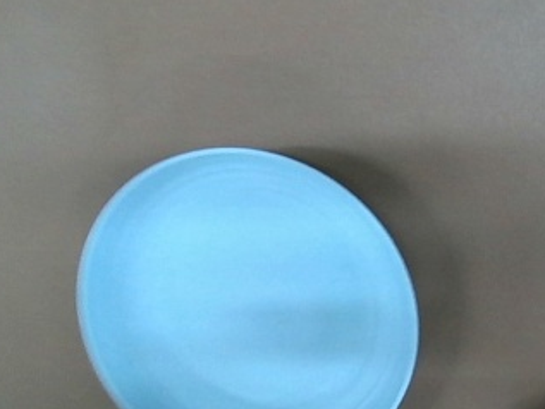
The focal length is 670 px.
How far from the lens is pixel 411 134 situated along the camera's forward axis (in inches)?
14.39

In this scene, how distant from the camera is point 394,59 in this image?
0.362 meters

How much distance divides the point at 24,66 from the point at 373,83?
0.698ft

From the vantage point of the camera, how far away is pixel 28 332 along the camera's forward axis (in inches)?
18.15

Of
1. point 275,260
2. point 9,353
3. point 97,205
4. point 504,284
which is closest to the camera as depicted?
point 504,284

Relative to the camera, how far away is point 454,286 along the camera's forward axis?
371mm

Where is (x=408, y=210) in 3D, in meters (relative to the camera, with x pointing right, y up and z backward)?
(0.077, -0.003, -0.373)

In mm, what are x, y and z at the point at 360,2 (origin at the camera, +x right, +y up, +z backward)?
(48, 109, -362)

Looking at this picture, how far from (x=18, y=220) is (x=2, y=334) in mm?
80

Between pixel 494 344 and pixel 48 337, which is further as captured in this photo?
pixel 48 337

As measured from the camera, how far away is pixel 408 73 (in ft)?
1.183

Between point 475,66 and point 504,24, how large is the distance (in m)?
0.026

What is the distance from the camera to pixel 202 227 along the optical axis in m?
0.408

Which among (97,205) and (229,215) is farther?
(97,205)

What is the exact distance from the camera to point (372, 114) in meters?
0.370

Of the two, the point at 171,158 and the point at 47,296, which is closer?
the point at 171,158

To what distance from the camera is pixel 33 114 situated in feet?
1.420

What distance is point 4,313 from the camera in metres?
0.463

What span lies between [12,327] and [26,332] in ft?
0.033

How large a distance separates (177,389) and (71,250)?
111 millimetres

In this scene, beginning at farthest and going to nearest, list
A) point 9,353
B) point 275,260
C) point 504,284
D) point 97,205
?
point 9,353, point 97,205, point 275,260, point 504,284

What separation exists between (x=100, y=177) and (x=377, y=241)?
0.576 feet

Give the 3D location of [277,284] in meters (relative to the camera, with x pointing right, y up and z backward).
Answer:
(0.004, -0.048, -0.402)
